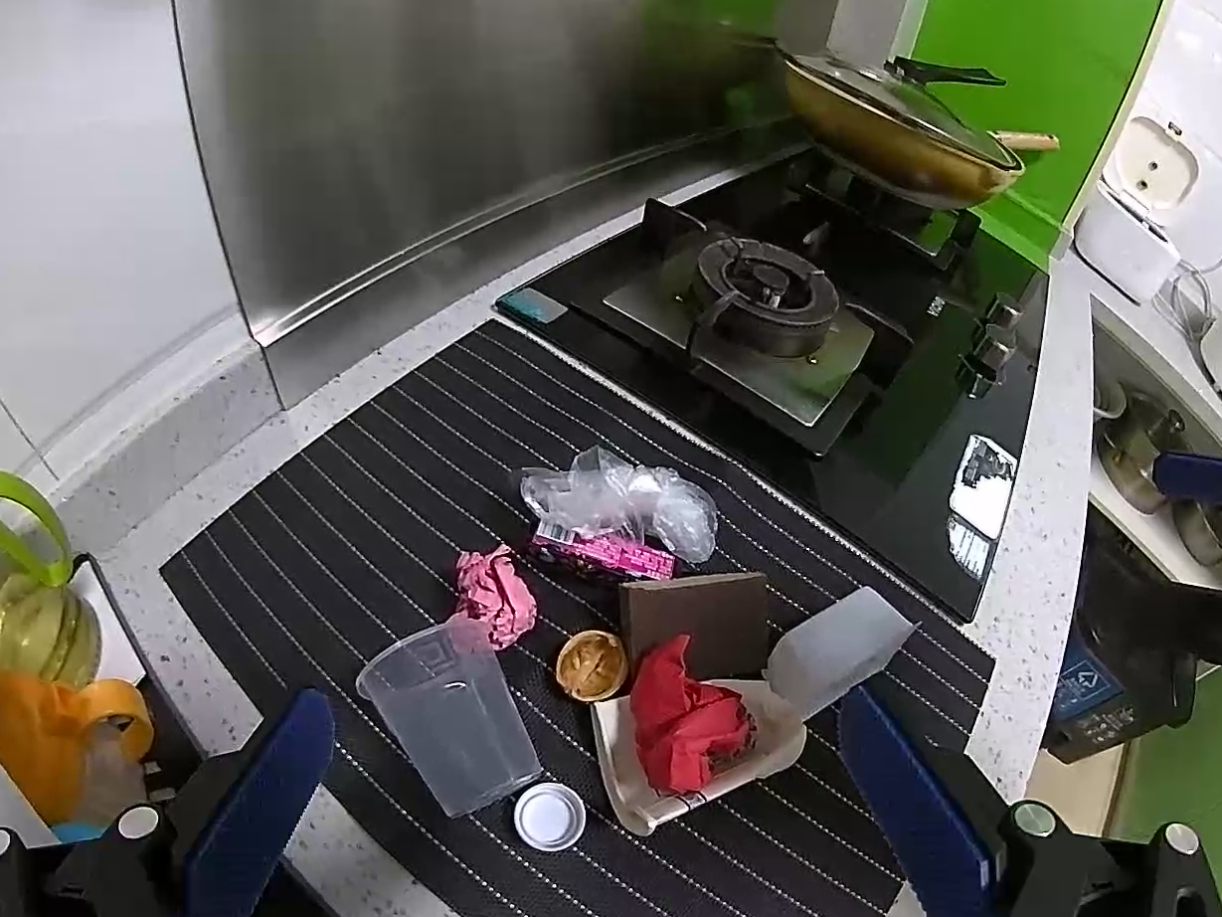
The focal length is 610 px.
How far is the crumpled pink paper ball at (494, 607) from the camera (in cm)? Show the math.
Real size ~ 4.9 cm
Edges: (467, 552), (512, 644)
Apparent size = sqrt((512 - 467)**2 + (644 - 552)**2) = 102 px
Distance from the camera = focal length * real size / apparent size = 610 * 4.9 / 102 = 29.3 cm
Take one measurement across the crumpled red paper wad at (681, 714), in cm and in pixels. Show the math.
Real size ~ 4.5 cm
Edges: (636, 754), (715, 686)
Apparent size = sqrt((715 - 636)**2 + (754 - 686)**2) = 104 px
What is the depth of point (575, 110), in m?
0.43
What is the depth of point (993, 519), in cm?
38.4
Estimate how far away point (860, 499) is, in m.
0.38
